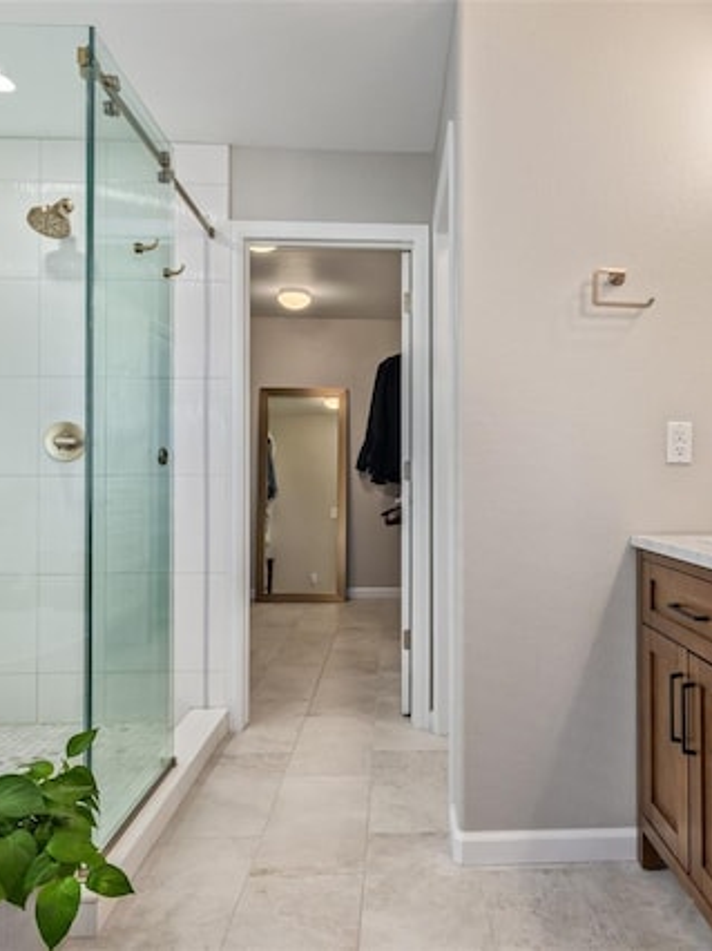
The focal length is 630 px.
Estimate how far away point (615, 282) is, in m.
1.795
